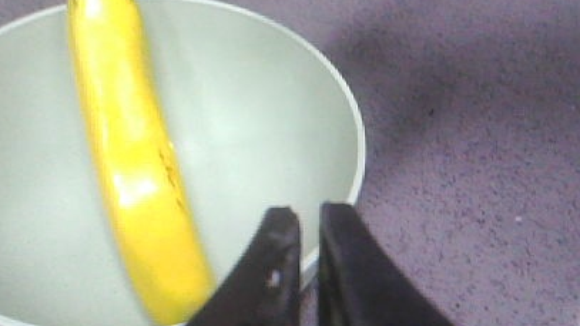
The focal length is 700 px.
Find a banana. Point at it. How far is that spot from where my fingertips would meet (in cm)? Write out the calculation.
Where the fingertips would meet: pixel (306, 289), depth ≈ 11.6 cm
Banana: pixel (131, 147), depth ≈ 30.0 cm
Forward = object depth − fingertip depth = 30.0 − 11.6 = 18.4 cm
Right of the fingertips ≈ -7.5 cm
Down from the fingertips ≈ -0.9 cm
Distance = √(forward² + right² + down²) = √(18.4² + (-7.5)² + (-0.9)²) = 19.9 cm
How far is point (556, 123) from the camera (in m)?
0.47
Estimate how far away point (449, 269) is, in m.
0.38
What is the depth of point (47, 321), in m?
0.29
